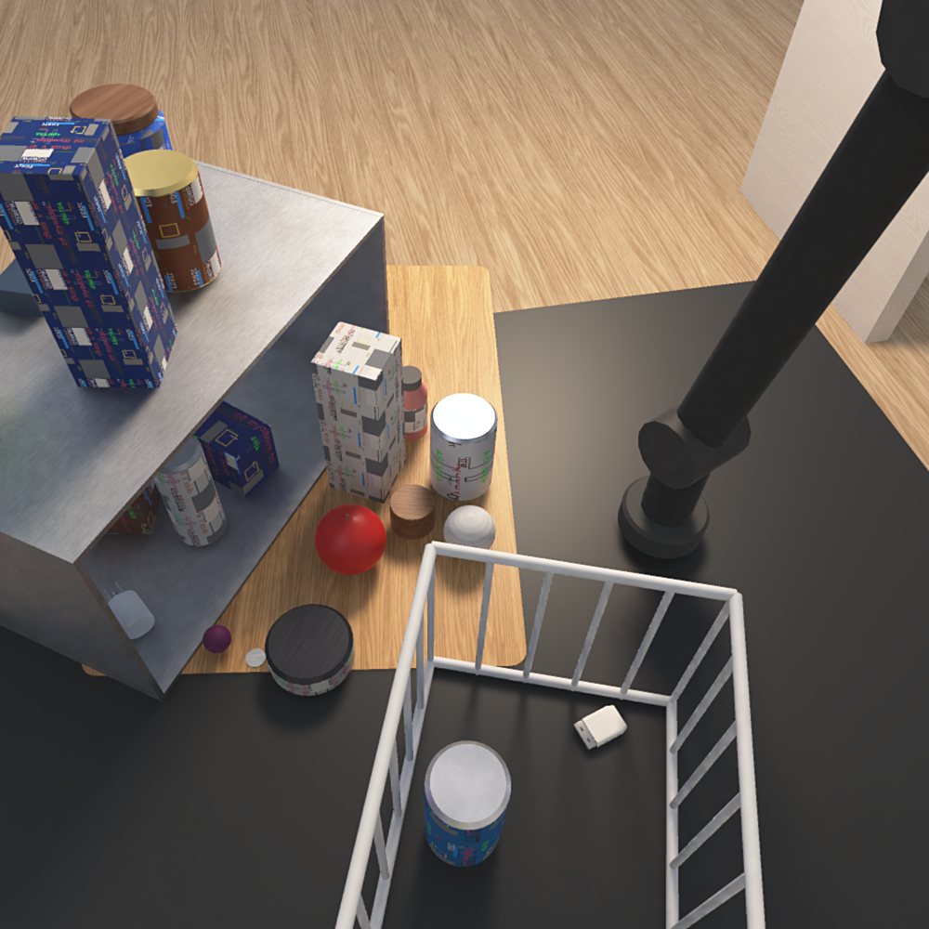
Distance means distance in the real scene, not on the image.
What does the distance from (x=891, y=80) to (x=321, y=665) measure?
2.081 ft

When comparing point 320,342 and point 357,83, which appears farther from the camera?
point 357,83

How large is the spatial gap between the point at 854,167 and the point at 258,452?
63.6 centimetres

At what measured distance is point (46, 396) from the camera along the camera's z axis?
0.67 m

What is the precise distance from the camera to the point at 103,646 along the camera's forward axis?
692mm

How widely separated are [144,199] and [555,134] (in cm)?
283.7

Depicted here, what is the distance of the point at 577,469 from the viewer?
3.136 feet

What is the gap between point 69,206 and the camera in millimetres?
539

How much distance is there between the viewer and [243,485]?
883 millimetres

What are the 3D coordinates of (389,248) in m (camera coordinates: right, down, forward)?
(-0.254, -0.733, 2.668)

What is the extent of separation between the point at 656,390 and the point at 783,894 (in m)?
0.60

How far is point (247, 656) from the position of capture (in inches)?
30.81

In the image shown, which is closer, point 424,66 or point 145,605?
point 145,605

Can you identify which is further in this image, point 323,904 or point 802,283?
point 323,904

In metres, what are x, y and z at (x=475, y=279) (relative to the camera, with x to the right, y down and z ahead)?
(0.016, -0.279, 1.183)

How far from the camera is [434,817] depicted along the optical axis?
593 mm

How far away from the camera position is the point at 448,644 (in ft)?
2.63
